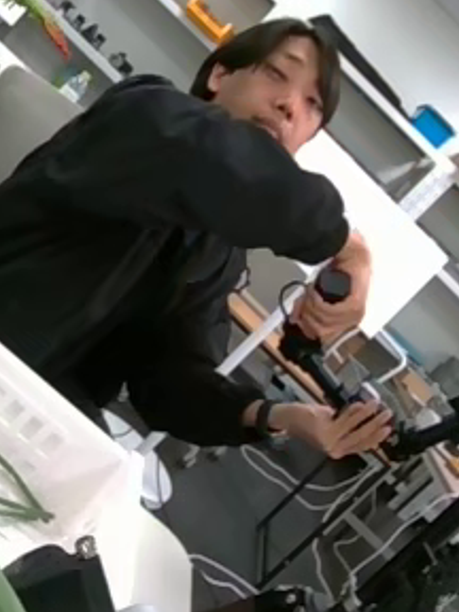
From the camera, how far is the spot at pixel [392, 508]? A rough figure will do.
4.3 meters.
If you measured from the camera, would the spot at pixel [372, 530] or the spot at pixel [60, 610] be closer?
The spot at pixel [60, 610].
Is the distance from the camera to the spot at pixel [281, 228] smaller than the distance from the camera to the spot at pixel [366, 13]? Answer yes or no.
Yes.
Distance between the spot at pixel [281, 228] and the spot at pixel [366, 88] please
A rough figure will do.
4.6 meters.
